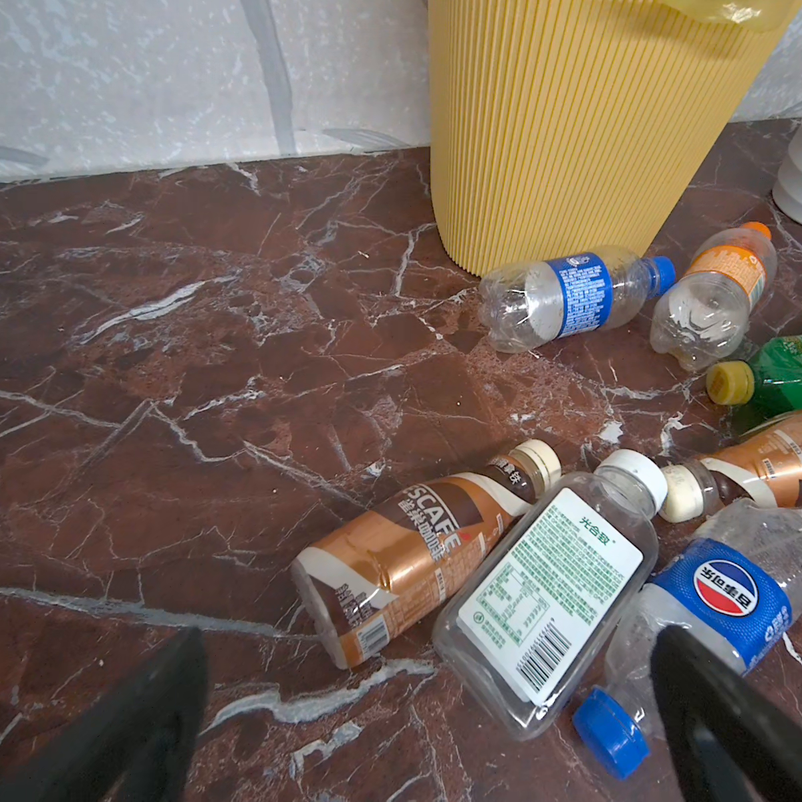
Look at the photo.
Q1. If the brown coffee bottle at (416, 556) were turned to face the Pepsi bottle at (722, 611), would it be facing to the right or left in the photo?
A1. right

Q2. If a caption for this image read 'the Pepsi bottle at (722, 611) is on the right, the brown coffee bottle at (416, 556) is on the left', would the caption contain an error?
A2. no

